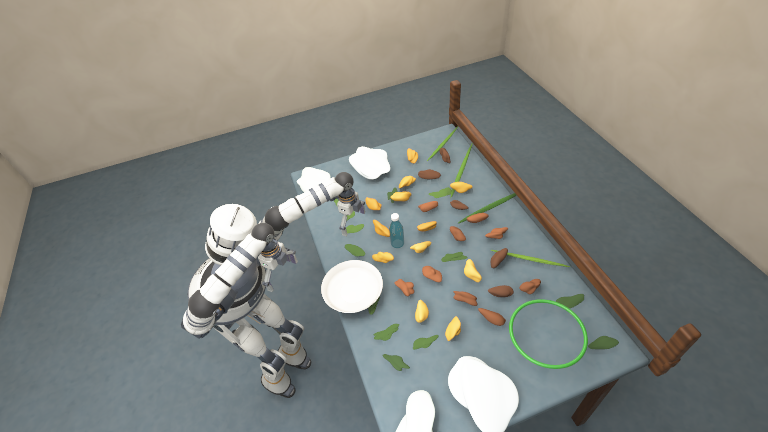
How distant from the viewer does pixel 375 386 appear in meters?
1.630

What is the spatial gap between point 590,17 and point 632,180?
1.245 m

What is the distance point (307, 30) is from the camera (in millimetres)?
3683

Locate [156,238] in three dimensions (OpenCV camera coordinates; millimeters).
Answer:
(-1663, 165, 3255)

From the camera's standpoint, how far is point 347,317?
183.0 cm

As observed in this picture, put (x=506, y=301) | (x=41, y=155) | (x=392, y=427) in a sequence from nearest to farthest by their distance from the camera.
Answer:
(x=392, y=427) < (x=506, y=301) < (x=41, y=155)

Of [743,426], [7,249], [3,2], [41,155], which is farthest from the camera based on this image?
[41,155]

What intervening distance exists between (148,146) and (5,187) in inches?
41.02

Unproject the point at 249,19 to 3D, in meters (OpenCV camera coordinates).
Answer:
(-1.047, -1.529, 3.465)

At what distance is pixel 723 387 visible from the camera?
88.29 inches

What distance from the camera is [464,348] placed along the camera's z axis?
5.572 feet

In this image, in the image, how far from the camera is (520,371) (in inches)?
63.85

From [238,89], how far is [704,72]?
336.0 cm

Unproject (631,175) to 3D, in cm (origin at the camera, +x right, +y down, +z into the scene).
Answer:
(182.1, -29.8, 327.6)

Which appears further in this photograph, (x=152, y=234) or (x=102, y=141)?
(x=102, y=141)

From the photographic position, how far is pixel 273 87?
154.31 inches

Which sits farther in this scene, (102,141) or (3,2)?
(102,141)

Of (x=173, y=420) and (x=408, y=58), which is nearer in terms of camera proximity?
(x=173, y=420)

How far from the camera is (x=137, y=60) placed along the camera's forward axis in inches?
133.07

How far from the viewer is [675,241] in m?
2.855

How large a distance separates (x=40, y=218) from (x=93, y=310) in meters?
1.193

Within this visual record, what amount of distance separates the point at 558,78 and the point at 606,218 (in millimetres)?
1473

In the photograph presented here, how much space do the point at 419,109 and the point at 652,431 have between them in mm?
2933
